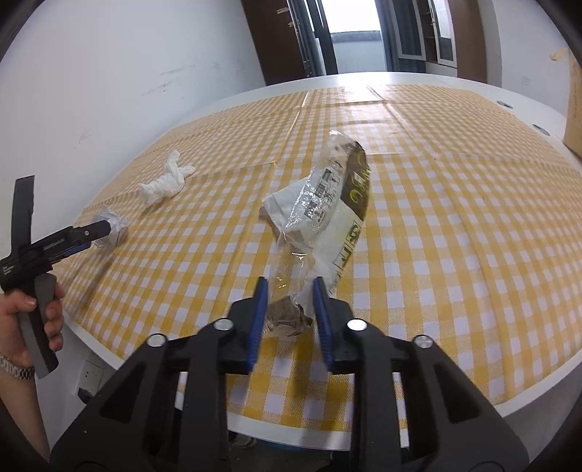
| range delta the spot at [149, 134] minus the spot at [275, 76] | -1168 millimeters |
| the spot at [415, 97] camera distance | 415 millimeters |
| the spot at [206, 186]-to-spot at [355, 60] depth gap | 2277 millimeters |
